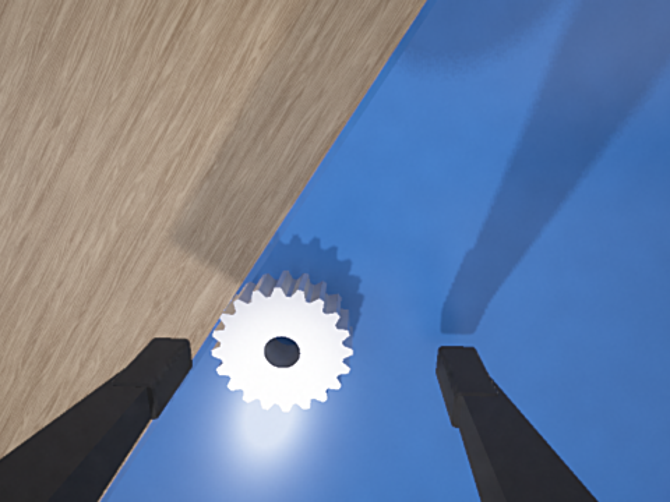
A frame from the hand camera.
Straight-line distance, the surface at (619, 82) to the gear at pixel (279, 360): 109mm.
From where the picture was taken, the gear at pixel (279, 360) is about 108mm away.
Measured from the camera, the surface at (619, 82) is 92mm away.
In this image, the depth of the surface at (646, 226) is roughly 101mm.
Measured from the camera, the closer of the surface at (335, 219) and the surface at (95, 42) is the surface at (335, 219).
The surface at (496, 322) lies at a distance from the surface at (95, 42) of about 1048mm.
